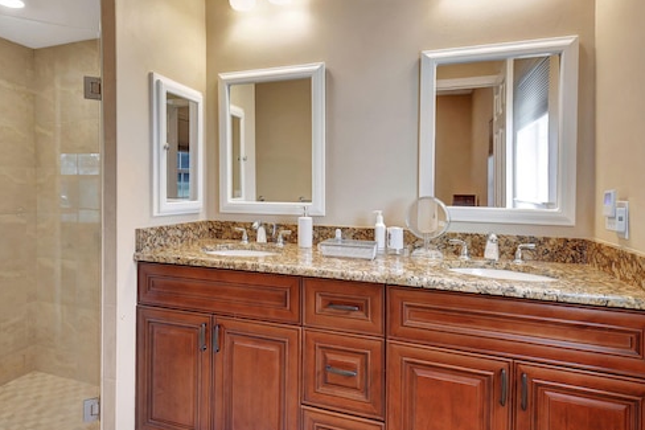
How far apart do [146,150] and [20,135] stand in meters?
1.13

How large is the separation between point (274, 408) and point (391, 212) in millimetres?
1039

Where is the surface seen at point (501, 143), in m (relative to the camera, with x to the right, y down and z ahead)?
(0.83, -0.34, 1.80)

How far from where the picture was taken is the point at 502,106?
5.87 feet

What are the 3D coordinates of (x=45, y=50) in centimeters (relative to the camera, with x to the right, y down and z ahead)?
(-166, -98, 205)

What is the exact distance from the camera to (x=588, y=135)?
1678 millimetres

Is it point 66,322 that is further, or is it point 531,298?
point 66,322

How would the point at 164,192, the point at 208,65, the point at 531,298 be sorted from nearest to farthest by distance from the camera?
the point at 531,298 → the point at 164,192 → the point at 208,65

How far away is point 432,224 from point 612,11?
1.06 m

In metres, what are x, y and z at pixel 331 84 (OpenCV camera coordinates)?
(0.04, -0.70, 1.96)

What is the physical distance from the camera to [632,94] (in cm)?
135

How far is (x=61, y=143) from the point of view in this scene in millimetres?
2090

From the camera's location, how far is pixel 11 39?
2015 mm

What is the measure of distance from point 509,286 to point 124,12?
1.83 m

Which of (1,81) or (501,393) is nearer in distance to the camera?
(501,393)

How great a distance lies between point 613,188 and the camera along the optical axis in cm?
150

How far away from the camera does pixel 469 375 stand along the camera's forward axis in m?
1.29

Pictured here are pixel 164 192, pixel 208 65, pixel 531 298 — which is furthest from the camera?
pixel 208 65

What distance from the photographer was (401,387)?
53.0 inches

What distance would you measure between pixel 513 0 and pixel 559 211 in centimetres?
97

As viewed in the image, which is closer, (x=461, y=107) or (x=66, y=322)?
(x=461, y=107)

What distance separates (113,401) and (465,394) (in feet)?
4.62

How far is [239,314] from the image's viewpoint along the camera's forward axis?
152 cm
